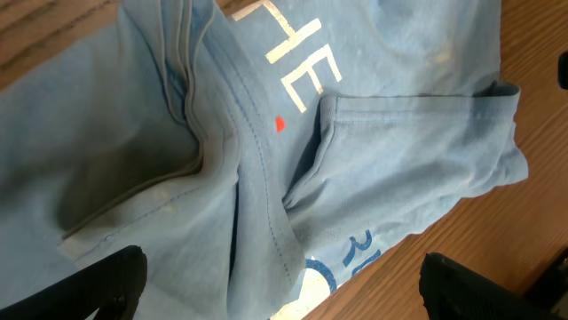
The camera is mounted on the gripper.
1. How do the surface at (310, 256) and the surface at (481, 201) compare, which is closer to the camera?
The surface at (310, 256).
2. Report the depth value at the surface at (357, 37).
About 15.8 centimeters.
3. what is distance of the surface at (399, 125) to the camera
About 18.8 centimeters.
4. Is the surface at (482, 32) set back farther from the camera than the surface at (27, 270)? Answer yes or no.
Yes.
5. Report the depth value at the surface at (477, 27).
About 19.3 centimeters.
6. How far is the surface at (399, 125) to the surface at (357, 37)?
About 6.4 centimeters.
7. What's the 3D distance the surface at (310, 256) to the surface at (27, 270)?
About 14.5 centimeters.
